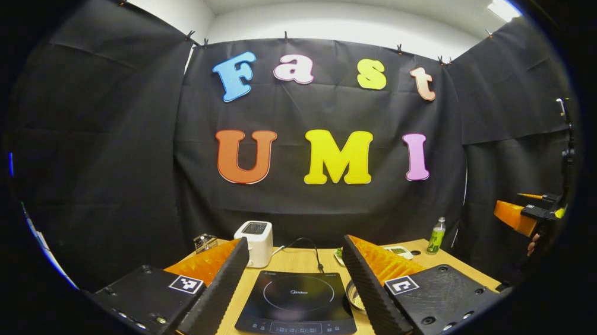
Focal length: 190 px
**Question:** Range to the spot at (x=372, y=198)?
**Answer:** roughly 97.2 cm

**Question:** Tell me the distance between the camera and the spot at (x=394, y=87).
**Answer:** roughly 98.8 cm

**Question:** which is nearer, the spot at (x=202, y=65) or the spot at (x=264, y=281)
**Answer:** the spot at (x=264, y=281)

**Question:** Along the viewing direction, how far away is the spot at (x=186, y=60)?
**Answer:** roughly 85.0 cm

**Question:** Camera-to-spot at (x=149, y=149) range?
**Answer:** roughly 71.9 cm

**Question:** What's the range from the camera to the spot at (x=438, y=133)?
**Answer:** roughly 99.0 cm

